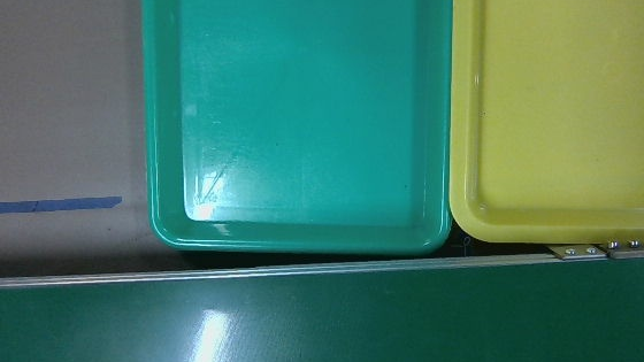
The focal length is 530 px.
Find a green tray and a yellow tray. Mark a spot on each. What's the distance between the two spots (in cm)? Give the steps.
Green tray: at (297, 31), depth ≈ 44.7 cm
Yellow tray: at (593, 82), depth ≈ 43.8 cm
Gap in the image plane ≈ 24.8 cm
Depth gap = 44.7 - 43.8 = 0.9 cm
Distance = sqrt(gap in the image plane^2 + depth gap^2) = sqrt(24.8^2 + 0.9^2) = 24.8 cm
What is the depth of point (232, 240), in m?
0.449
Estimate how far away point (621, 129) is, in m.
0.441
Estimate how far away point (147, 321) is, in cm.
41.0
